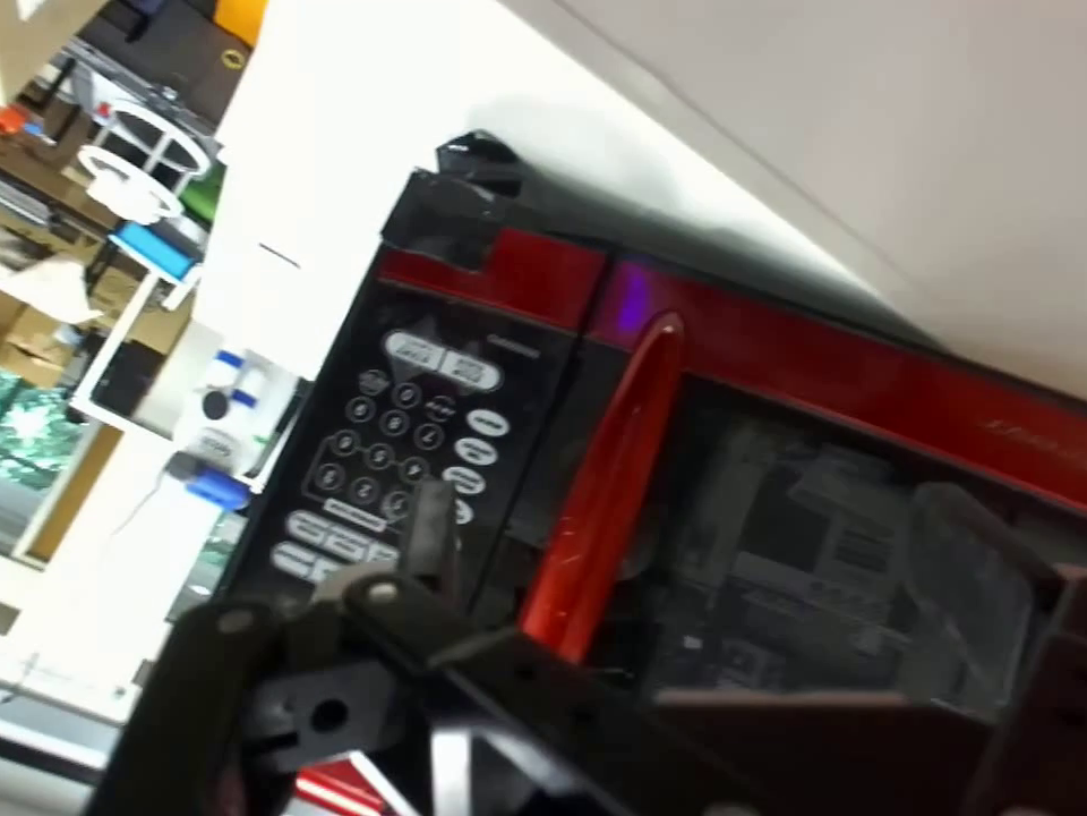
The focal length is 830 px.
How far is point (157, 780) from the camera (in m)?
0.081
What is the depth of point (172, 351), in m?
3.225
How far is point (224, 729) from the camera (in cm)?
8.8
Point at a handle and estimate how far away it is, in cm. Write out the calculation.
Pixel: (607, 486)
Endpoints: (577, 469), (644, 496)
Size in the image = √((644 - 577)² + (496 - 469)²) = 72 px
Actual size ≈ 2.7 cm
Distance from the camera = focal length × actual size / size in the image = 830 × 2.7 / 72 = 31.1 cm
